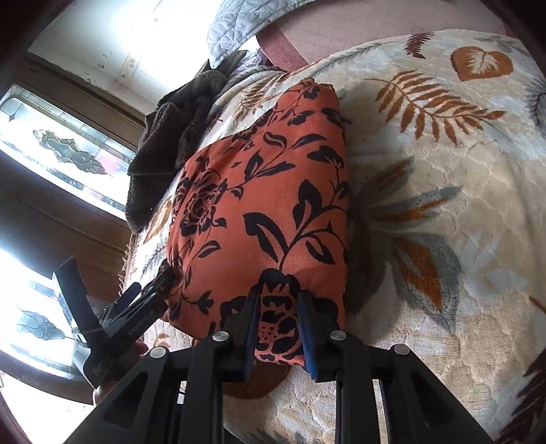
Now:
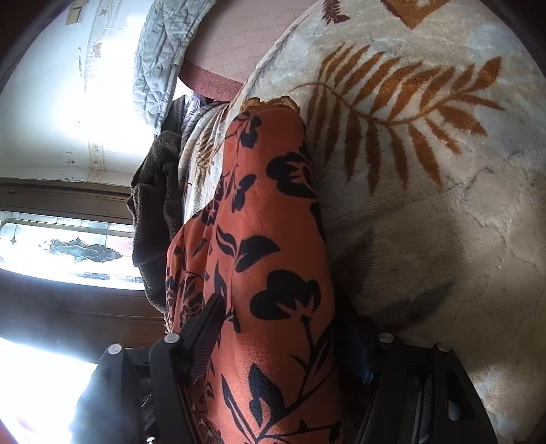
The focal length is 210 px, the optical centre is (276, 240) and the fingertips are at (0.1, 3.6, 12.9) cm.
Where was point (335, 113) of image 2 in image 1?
[399, 100]
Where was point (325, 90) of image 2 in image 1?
[394, 88]
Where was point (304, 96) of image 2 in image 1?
[377, 85]
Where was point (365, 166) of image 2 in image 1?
[414, 127]
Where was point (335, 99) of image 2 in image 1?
[401, 94]
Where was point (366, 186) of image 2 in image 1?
[413, 136]
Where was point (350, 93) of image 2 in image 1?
[413, 94]
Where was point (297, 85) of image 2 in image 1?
[372, 78]
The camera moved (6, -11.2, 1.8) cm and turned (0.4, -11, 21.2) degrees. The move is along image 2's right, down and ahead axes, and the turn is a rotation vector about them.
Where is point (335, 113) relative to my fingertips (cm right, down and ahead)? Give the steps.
Same point in image 1: (399, 100)
Lens distortion: too large to triangulate
Depth ≈ 13.2 cm
Right of the camera ≈ 4.4 cm
Down from the camera ≈ -9.5 cm
From the fingertips = (right, down, depth) - fingertips = (4.4, -9.5, 13.2) - (0.1, 3.6, 12.9) = (4.3, -13.1, 0.3) cm
Between the fingers? no
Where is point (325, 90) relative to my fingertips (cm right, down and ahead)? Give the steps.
Same point in image 1: (394, 88)
Lens distortion: too large to triangulate
Depth ≈ 14.0 cm
Right of the camera ≈ 4.1 cm
Down from the camera ≈ -12.6 cm
From the fingertips = (right, down, depth) - fingertips = (4.1, -12.6, 14.0) - (0.1, 3.6, 12.9) = (4.0, -16.2, 1.1) cm
Between the fingers? no
